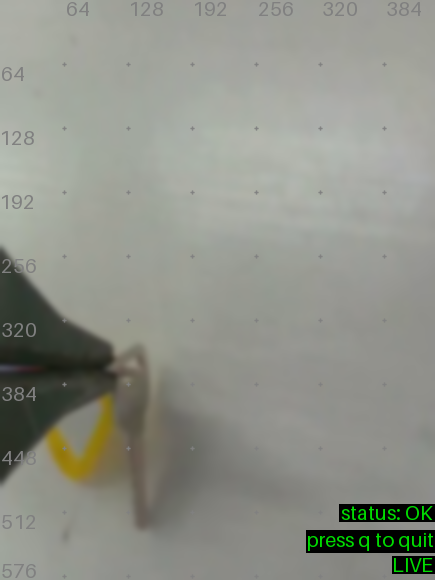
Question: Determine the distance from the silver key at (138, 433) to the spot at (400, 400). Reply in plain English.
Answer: approx 7.3 cm

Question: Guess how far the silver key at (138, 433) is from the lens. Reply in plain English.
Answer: Depth: 17.7 cm.

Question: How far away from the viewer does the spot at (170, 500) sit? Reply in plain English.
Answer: About 17.0 cm.

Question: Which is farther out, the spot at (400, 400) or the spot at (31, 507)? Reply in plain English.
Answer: The spot at (31, 507), by depth.

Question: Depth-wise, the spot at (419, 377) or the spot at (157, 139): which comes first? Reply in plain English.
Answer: The spot at (419, 377) is closest.

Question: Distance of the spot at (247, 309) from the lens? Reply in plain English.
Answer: Maybe 17.4 cm.

